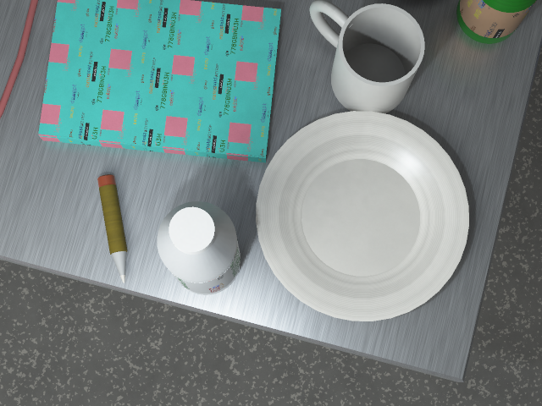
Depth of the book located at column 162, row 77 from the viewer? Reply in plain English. About 86.1 centimetres from the camera.
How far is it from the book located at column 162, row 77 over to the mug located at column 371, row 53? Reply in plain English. Just about 17.8 centimetres.
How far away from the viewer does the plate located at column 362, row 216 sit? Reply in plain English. The depth is 85.7 centimetres.
